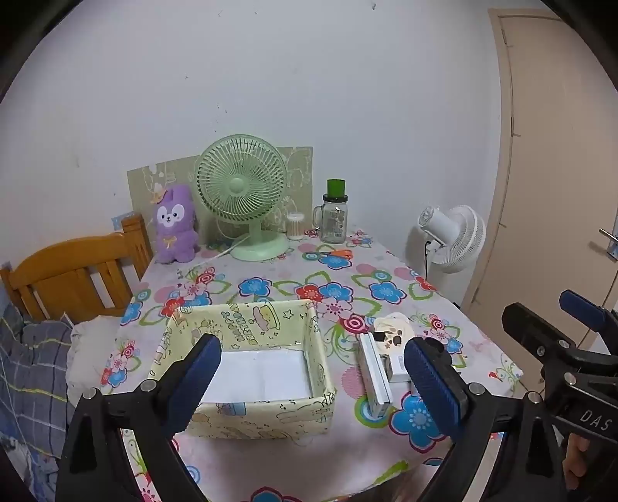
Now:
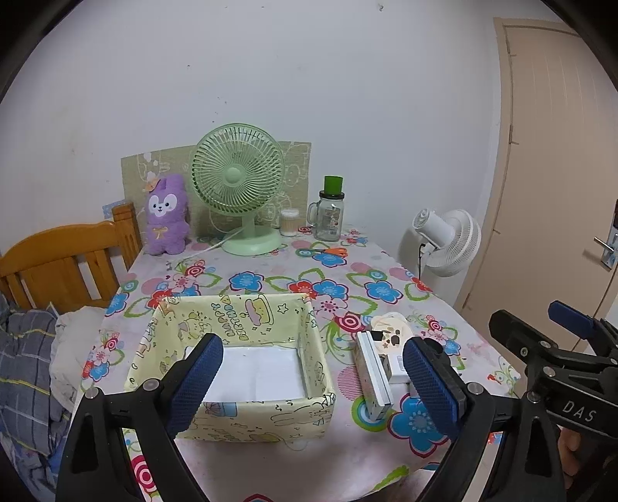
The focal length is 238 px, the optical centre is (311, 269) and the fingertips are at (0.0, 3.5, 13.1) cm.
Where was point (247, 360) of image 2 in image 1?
[256, 363]
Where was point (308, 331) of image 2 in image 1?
[311, 335]
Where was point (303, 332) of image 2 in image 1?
[307, 336]
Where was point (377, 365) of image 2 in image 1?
[378, 365]
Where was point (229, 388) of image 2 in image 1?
[240, 389]
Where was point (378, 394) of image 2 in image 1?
[378, 393]
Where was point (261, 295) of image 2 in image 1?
[267, 303]
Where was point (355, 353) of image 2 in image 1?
[359, 353]
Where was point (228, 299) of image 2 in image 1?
[236, 307]
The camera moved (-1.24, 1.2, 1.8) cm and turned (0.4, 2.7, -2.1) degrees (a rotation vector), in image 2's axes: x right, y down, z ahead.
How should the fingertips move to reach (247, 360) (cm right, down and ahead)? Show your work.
In image 1: (256, 363)
Lens distortion: small
Without the rotation = (256, 363) rotated by (-0.4, -2.7, 2.1) degrees = (240, 364)
Disparity in x = 240 − 247 = -7 px, too small to triangulate
Depth ≈ 30.1 cm
Right of the camera ≈ -8.8 cm
Down from the camera ≈ 12.5 cm
Offset = (right, down, depth) − fingertips = (-8.8, 12.5, 30.1) − (0.0, 3.5, 13.1) = (-8.8, 9.0, 17.0) cm
Between the fingers? no
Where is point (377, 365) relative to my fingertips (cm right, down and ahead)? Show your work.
In image 1: (378, 365)
Lens distortion: small
Without the rotation = (378, 365) rotated by (-0.4, -2.7, 2.1) degrees = (363, 368)
Disparity in x = 363 − 377 = -14 px
Pixels from centre = 363 − 311 = 52 px
Depth = (focal length × move right − pixels from centre × move ahead) ÷ disparity = (238 × (-1.24) − 52 × 1.8) ÷ (-14) = (-295.12 − 93.6) ÷ (-14) = -388.72 ÷ (-14) = 27.8 cm
Right of the camera ≈ 8.4 cm
Down from the camera ≈ 12.2 cm
Offset = (right, down, depth) − fingertips = (8.4, 12.2, 27.8) − (0.0, 3.5, 13.1) = (8.4, 8.7, 14.7) cm
Between the fingers? no
